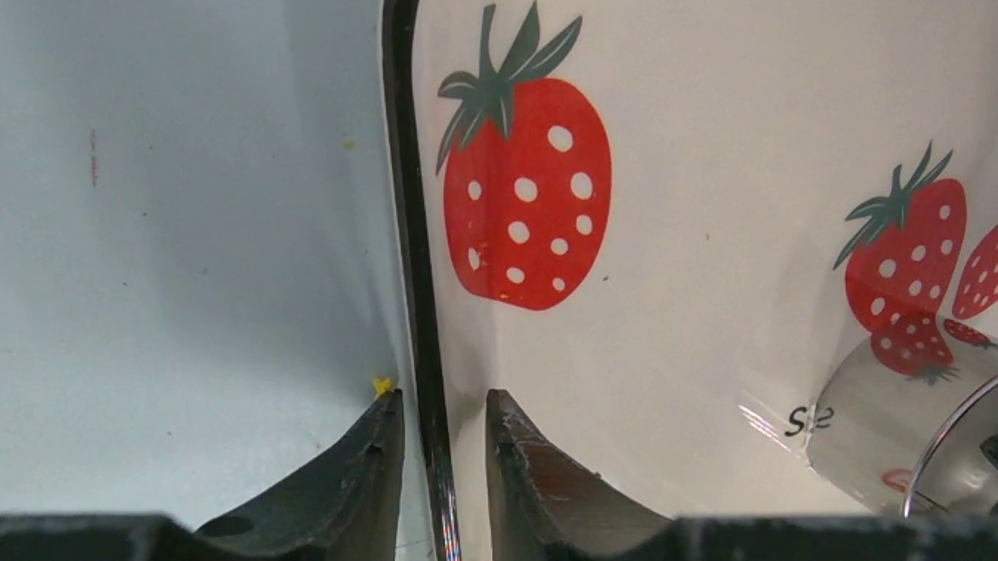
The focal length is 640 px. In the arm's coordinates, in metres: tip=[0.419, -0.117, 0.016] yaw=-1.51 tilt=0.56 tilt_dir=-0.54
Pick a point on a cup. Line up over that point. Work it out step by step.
Cup: at (936, 388)
Spot straight below the gripper: (435, 400)
Gap right in the picture ≈ 0.141 m
Gap up in the picture ≈ -0.011 m
Picture right, in the arm's axes = (cos(yaw), sin(yaw)) = (cos(-1.51), sin(-1.51)) = (0.061, -0.998)
Picture up, in the arm's axes = (-sin(yaw), cos(yaw)) = (0.998, 0.061)
Move = gap right × picture right + gap up × picture up = 0.141 × (0.061, -0.998) + (-0.011) × (0.998, 0.061) = (-0.002, -0.141) m
Goal = tip + move = (0.419, -0.117) + (-0.002, -0.141) = (0.417, -0.258) m
Distance to move = √((-0.002)² + (-0.141)²) = 0.141 m
Lined up before moving (within 0.02 m)? 0.141 ≥ 0.02, so no
